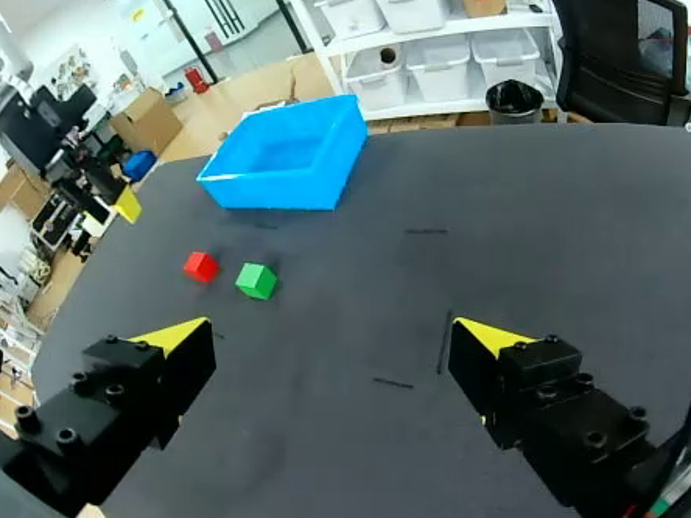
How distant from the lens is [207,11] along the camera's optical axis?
2719 millimetres

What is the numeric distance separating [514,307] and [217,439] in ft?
1.020

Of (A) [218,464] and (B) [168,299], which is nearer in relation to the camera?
(A) [218,464]

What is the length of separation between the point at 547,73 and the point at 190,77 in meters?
3.830

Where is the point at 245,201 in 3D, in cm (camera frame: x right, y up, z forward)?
(-14.9, 8.3, 46.8)

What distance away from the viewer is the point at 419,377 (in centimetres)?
25.8

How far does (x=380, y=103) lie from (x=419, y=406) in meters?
1.555

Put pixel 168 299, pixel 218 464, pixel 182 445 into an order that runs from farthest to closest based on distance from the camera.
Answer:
pixel 168 299
pixel 182 445
pixel 218 464

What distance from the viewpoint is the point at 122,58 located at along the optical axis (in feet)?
9.979

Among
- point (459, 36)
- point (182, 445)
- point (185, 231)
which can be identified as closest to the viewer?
point (182, 445)

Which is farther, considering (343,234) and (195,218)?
(195,218)

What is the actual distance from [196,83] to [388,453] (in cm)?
427.5

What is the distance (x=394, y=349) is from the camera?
0.281 m

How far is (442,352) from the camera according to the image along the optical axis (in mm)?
262

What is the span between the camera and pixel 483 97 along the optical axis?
50.42 inches

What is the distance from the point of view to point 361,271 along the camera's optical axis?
34.3 cm

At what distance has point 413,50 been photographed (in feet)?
4.300

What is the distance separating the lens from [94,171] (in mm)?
238

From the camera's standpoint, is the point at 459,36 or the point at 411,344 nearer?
the point at 411,344

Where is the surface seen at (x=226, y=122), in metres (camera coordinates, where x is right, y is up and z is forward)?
(-1.015, 1.129, 2.477)

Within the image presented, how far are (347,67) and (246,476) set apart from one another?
1.744 meters

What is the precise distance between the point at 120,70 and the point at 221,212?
178.86 inches

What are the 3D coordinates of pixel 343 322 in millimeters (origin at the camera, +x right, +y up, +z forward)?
(-2, -62, 316)
